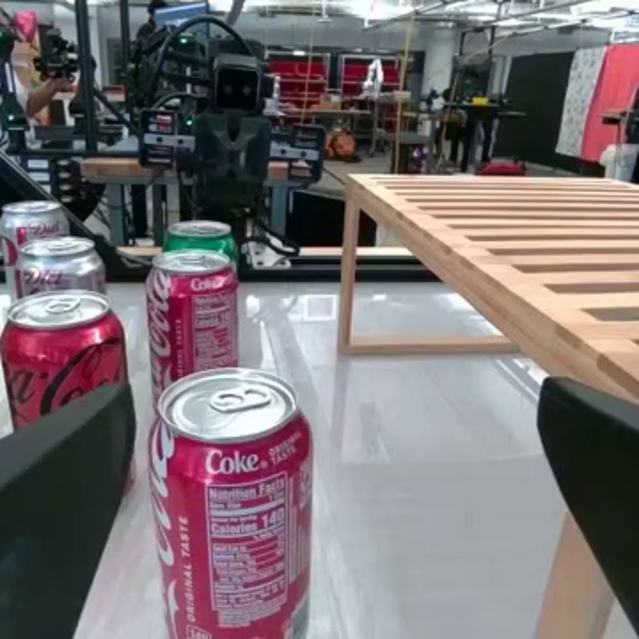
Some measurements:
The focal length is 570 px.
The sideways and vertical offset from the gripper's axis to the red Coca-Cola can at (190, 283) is 7.1 centimeters to the left and 5.8 centimeters down.
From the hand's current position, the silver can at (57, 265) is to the left.
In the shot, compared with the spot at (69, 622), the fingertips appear higher.
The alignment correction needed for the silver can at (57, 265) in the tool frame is 17.2 centimeters to the left and 5.5 centimeters down.
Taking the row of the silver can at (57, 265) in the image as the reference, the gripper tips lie below it.
